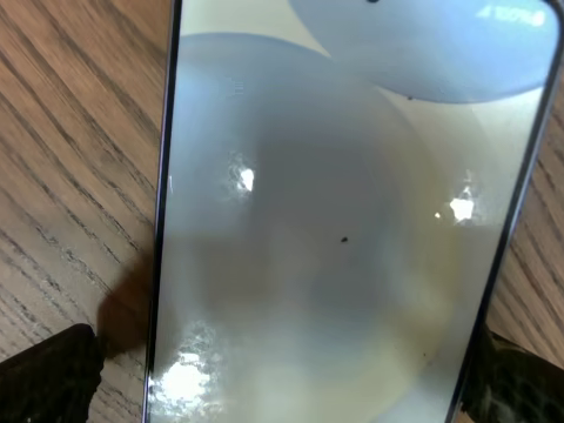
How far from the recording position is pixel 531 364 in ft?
0.24

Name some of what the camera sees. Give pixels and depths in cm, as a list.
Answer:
- slim light-blue-screened smartphone (343,235): 8.5 cm

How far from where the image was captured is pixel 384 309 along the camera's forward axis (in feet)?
0.29

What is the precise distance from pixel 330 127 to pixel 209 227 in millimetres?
35

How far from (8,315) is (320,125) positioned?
9.6cm

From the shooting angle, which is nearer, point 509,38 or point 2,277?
point 509,38

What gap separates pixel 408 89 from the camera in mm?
77

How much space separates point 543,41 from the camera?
7.7 centimetres

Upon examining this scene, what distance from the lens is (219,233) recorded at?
0.09 metres

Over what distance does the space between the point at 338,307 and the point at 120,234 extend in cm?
5.6

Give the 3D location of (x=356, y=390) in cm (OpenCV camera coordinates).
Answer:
(1.8, 4.4, 9.3)

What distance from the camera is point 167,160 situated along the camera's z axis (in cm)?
8.8

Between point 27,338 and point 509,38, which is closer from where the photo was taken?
point 509,38

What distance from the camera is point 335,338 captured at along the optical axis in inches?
3.55

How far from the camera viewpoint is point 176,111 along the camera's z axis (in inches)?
3.27

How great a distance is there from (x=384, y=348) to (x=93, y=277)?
0.07 meters

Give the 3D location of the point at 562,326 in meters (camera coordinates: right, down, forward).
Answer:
(0.072, 0.029, 0.096)
